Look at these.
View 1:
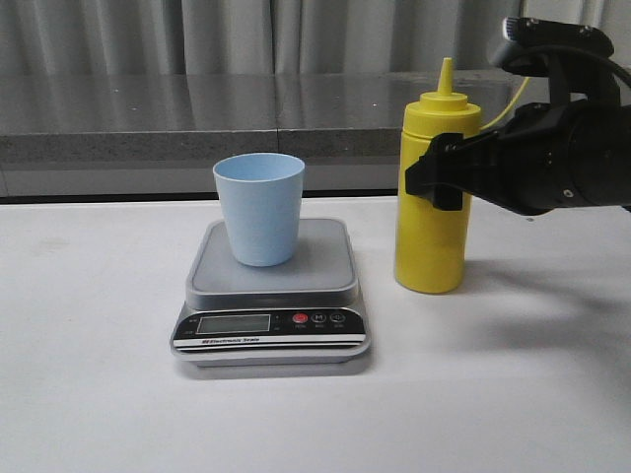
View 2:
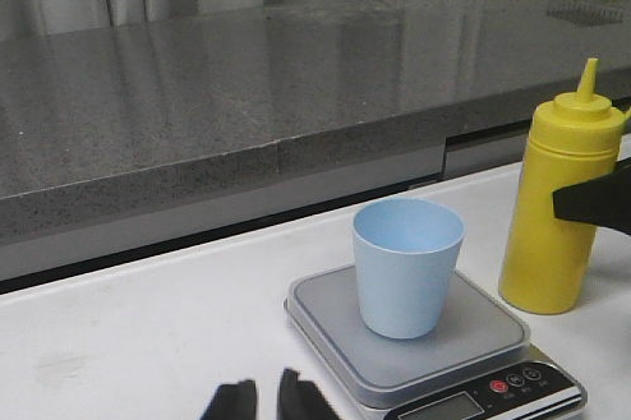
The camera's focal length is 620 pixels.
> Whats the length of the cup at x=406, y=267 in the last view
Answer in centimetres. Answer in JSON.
{"answer_cm": 10.2}
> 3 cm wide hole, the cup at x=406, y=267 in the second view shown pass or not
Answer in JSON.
{"answer": false}
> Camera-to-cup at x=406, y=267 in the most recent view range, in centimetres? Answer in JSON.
{"answer_cm": 40.4}
